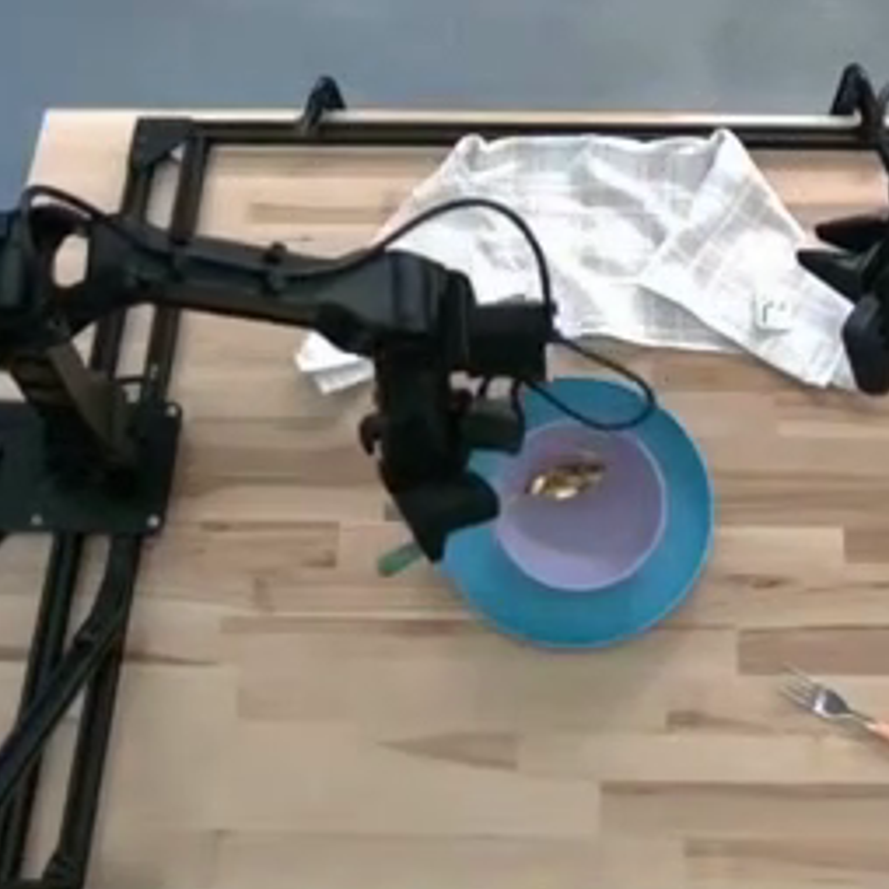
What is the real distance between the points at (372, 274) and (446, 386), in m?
0.13
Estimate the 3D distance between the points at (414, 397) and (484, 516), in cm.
10.4
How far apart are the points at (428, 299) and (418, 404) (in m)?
0.10
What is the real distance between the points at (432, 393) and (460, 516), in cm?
9.7
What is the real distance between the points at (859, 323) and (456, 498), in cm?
32.7
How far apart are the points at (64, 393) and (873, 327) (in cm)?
57.8
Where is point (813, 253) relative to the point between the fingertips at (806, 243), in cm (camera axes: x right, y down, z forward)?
0.0, 0.8, -2.3
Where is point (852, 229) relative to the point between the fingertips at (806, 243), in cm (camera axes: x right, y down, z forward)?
2.7, -0.8, -1.4
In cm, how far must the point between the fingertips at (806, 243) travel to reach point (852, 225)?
3.3
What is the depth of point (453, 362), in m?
0.80
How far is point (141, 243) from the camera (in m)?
0.69
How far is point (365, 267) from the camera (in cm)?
76.2
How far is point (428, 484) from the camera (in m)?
0.81
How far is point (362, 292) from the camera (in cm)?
75.2
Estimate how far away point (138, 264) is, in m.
0.68
